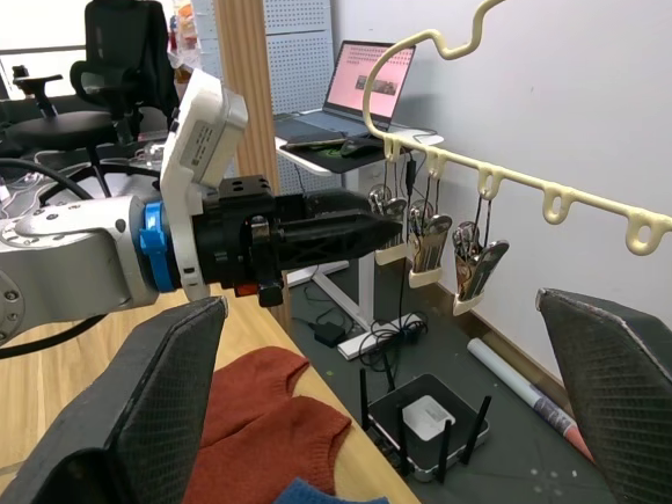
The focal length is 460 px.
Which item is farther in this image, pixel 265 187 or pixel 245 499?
pixel 245 499

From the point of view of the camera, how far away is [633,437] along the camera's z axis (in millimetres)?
71

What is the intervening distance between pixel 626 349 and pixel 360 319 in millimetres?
1323

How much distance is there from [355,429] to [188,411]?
32.8 cm

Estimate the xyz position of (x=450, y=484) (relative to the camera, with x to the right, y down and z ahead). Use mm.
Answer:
(244, 498, 949)

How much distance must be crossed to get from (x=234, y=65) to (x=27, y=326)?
0.32m

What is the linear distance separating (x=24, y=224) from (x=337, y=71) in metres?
1.32

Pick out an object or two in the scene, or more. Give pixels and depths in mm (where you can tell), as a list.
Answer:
- router (426, 423): 1025 mm
- laptop (380, 82)

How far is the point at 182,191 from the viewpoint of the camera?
21.5 cm

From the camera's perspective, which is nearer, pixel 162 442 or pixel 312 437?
pixel 162 442

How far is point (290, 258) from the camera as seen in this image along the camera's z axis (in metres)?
0.24

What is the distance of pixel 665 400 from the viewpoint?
0.210ft

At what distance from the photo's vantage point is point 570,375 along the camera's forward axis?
0.09 metres

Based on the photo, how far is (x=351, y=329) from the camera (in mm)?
1383

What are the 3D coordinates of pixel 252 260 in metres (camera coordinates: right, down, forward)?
(-0.044, 0.004, 0.237)

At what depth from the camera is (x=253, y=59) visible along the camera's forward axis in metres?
0.45

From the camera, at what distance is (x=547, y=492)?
3.070 feet

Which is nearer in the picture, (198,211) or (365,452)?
(198,211)
